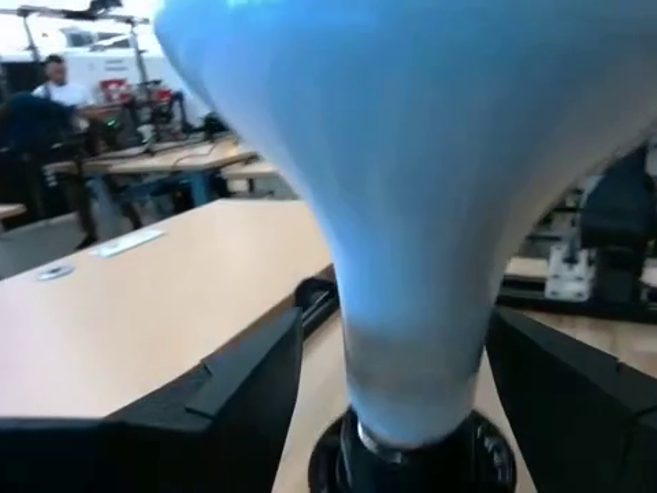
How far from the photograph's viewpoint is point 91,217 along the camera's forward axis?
3417mm

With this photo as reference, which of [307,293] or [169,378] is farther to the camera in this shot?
[307,293]

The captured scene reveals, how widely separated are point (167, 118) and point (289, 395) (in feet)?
12.61

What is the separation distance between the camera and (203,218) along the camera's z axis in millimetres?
1345

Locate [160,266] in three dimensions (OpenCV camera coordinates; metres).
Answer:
(-0.362, 0.043, 0.990)

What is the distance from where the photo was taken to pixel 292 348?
0.09 meters

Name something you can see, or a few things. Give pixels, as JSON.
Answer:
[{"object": "socket", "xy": [414, 459]}]

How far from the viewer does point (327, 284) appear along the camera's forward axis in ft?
2.17

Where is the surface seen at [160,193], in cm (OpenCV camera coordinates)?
(-117.8, -37.2, 322.2)

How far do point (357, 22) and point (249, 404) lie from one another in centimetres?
5.8

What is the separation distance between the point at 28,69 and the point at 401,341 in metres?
4.39

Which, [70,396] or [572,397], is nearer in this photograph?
[572,397]

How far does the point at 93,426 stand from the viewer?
3.6cm

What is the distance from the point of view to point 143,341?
0.68 m

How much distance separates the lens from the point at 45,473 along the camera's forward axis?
0.04 metres

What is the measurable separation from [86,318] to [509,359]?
0.83m

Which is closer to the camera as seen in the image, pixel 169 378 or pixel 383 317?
pixel 383 317

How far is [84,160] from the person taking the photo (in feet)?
10.02
